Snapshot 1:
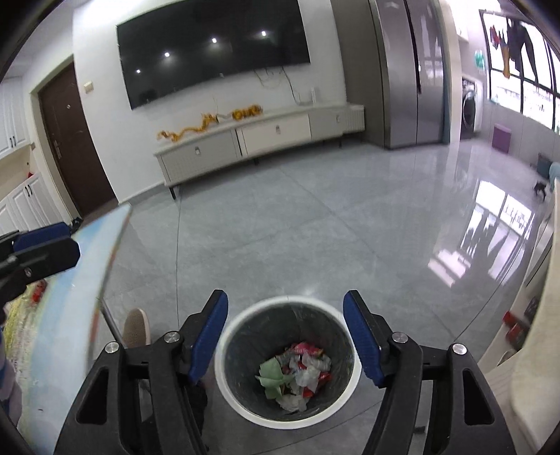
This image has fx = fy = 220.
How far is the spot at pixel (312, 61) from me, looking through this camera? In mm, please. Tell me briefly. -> Looks like 1581 mm.
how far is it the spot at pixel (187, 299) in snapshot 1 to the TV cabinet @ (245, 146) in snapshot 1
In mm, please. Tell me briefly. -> Estimated: 1217 mm.
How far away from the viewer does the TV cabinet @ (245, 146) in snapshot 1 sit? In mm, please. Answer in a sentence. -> I'd say 1580 mm.
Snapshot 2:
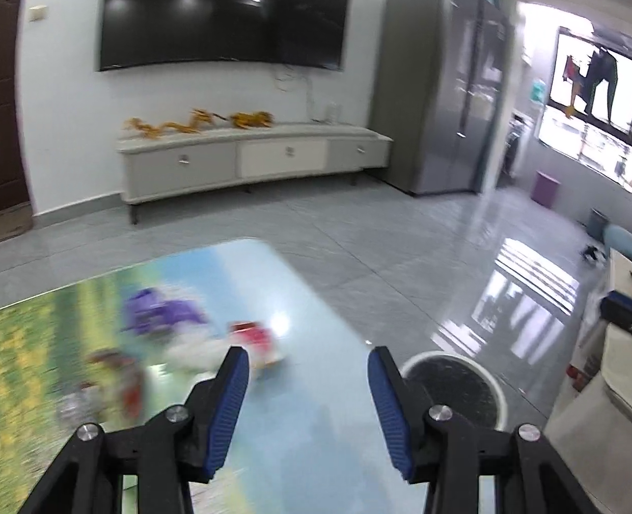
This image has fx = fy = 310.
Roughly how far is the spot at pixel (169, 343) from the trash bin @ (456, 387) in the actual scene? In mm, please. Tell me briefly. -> Straight line: 600 mm.
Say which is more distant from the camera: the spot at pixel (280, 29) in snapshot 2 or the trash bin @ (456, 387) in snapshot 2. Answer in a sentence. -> The more distant is the spot at pixel (280, 29) in snapshot 2.
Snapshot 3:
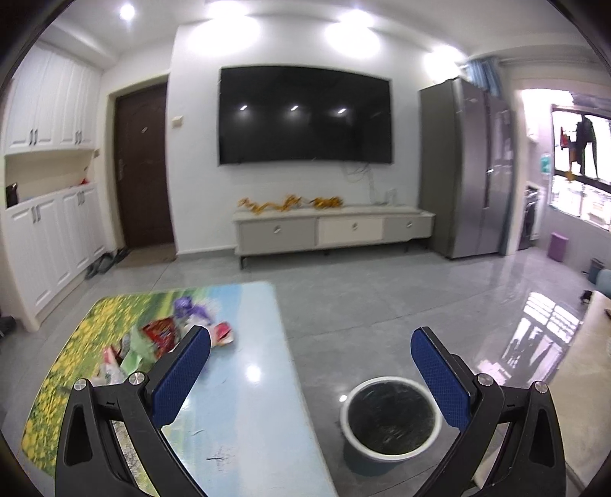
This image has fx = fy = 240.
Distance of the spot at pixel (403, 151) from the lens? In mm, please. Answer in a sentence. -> The camera is 2048 mm from the spot at pixel (403, 151).
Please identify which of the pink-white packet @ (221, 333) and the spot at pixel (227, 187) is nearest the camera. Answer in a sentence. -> That's the pink-white packet @ (221, 333).
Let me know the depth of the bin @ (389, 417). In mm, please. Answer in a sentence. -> It's about 560 mm away.
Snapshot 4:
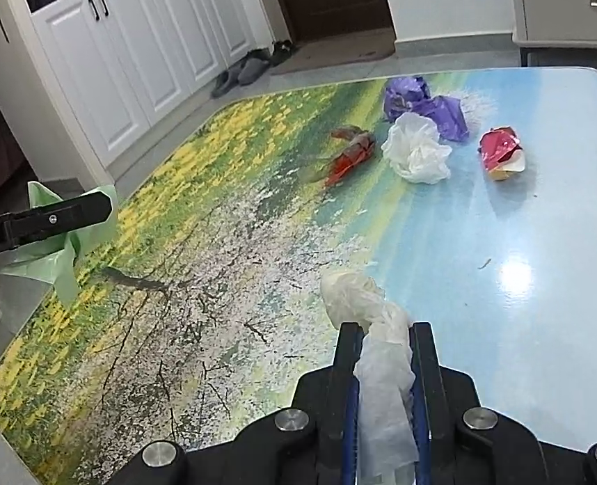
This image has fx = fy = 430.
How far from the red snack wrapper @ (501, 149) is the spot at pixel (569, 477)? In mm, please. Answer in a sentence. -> It comes to 290 mm.
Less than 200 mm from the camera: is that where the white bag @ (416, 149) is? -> no
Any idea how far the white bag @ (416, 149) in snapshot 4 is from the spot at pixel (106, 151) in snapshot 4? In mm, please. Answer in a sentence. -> My estimate is 1940 mm.
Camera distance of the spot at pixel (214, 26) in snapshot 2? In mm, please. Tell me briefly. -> Maybe 1300 mm.
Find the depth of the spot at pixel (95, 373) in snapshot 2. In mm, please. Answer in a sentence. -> I'd estimate 259 mm.
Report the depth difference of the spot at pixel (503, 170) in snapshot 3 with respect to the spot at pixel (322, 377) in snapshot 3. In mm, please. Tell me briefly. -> by 823 mm
